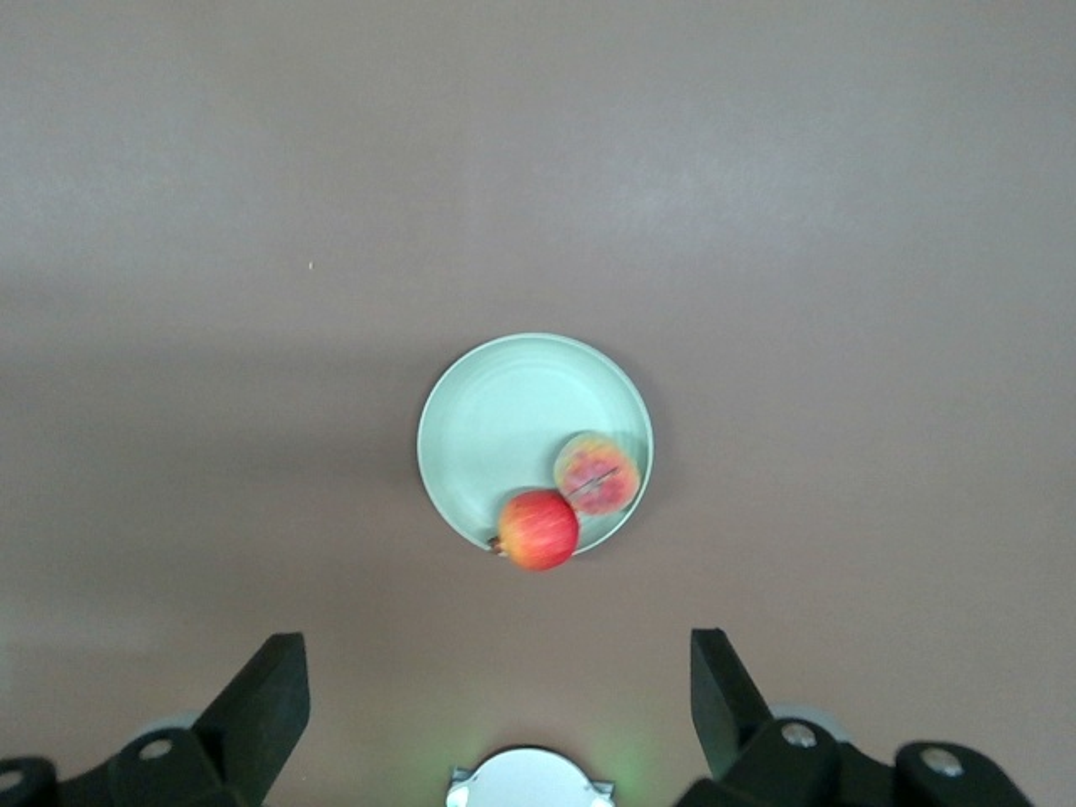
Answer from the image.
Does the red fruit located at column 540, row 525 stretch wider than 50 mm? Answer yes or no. Yes.
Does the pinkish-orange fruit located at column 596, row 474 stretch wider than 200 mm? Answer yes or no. No.
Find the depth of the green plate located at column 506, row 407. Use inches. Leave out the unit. 24.9
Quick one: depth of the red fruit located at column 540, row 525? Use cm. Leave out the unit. 60.5
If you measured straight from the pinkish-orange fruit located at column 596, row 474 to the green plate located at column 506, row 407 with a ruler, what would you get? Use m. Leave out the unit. 0.112
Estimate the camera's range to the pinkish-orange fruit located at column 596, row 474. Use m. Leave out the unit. 0.590
